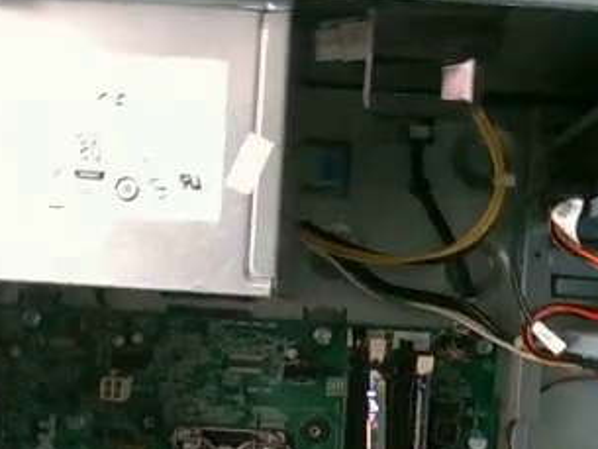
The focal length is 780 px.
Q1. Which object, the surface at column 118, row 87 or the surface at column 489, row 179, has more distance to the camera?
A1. surface at column 489, row 179

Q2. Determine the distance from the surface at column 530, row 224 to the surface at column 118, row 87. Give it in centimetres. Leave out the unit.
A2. 20.9

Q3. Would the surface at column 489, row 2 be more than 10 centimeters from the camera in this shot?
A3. yes

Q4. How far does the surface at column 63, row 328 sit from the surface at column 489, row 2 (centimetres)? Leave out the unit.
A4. 23.6

